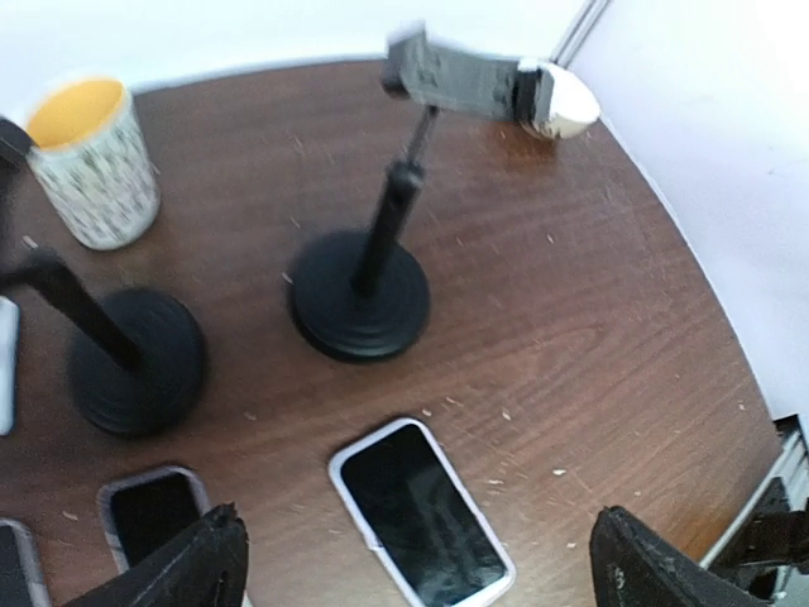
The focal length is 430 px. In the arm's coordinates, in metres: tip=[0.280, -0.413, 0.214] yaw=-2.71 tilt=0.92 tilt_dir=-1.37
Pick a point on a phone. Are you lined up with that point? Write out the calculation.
Phone: at (411, 506)
Going straight down, the gripper lands at: (334, 520)
Error right in the image ≈ 0.052 m
Error up in the image ≈ 0.011 m
Image right, in the arm's axes = (cos(yaw), sin(yaw)) = (cos(-2.71), sin(-2.71)) = (-0.908, -0.418)
Image up, in the arm's axes = (-sin(yaw), cos(yaw)) = (0.418, -0.908)
Move = error right · image right + error up · image up = 0.052 · (-0.908, -0.418) + 0.011 · (0.418, -0.908) = (-0.043, -0.032) m
Goal = tip + move = (0.280, -0.413) + (-0.043, -0.032) = (0.237, -0.445) m
Distance to move = √((-0.043)² + (-0.032)²) = 0.054 m
Lined up (within 0.02 m)? 0.054 ≥ 0.02, so no
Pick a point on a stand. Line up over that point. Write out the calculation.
Stand: at (360, 290)
Going straight down, the gripper lands at: (334, 520)
Error right in the image ≈ 0.005 m
Error up in the image ≈ 0.164 m
Image right, in the arm's axes = (cos(yaw), sin(yaw)) = (cos(-2.71), sin(-2.71)) = (-0.908, -0.418)
Image up, in the arm's axes = (-sin(yaw), cos(yaw)) = (0.418, -0.908)
Move = error right · image right + error up · image up = 0.005 · (-0.908, -0.418) + 0.164 · (0.418, -0.908) = (0.064, -0.151) m
Goal = tip + move = (0.280, -0.413) + (0.064, -0.151) = (0.344, -0.564) m
Distance to move = √(0.064² + (-0.151)²) = 0.164 m
Lined up to begin with (within 0.02 m)? 0.164 ≥ 0.02, so no
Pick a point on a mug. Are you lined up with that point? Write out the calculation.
Mug: at (89, 161)
Going straight down, the gripper lands at: (334, 520)
Error right in the image ≈ -0.197 m
Error up in the image ≈ 0.189 m
Image right, in the arm's axes = (cos(yaw), sin(yaw)) = (cos(-2.71), sin(-2.71)) = (-0.908, -0.418)
Image up, in the arm's axes = (-sin(yaw), cos(yaw)) = (0.418, -0.908)
Move = error right · image right + error up · image up = -0.197 · (-0.908, -0.418) + 0.189 · (0.418, -0.908) = (0.258, -0.089) m
Goal = tip + move = (0.280, -0.413) + (0.258, -0.089) = (0.538, -0.502) m
Distance to move = √(0.258² + (-0.089)²) = 0.273 m
Lined up (within 0.02 m)? 0.273 ≥ 0.02, so no
